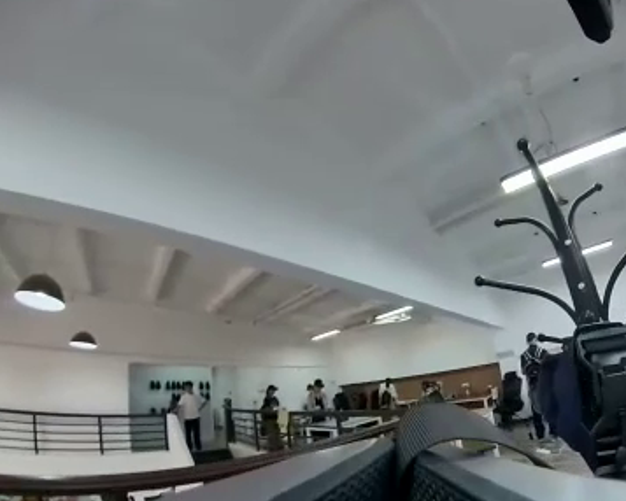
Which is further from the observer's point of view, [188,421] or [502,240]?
[188,421]

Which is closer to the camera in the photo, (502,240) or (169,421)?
(502,240)

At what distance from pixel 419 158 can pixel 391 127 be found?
1.666 ft

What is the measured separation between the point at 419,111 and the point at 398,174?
787 mm

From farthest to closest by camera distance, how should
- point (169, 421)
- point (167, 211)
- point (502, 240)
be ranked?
point (169, 421) > point (502, 240) > point (167, 211)

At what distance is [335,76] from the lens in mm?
2162

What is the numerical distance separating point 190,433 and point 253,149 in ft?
18.896

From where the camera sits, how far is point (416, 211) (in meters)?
3.337

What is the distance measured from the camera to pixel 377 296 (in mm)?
2407

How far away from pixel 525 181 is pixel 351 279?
5.607 ft

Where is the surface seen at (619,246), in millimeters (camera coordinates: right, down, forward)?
(5117, -434, 2651)

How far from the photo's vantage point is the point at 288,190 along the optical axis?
2.057 meters

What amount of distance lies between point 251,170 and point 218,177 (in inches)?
10.45

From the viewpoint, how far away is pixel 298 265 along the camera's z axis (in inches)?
71.98

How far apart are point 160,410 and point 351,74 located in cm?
652.3

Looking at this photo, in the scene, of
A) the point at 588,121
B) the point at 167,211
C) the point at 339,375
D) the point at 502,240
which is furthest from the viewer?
the point at 339,375

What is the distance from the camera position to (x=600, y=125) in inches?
68.88

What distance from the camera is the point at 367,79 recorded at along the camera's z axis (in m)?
2.152

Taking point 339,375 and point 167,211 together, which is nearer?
point 167,211

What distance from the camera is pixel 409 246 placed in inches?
114.80

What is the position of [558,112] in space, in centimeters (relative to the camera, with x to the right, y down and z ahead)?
(228.4, -158.1, 186.9)

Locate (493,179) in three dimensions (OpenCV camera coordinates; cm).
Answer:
(211.1, -98.1, 275.2)

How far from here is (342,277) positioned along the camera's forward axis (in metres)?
2.026
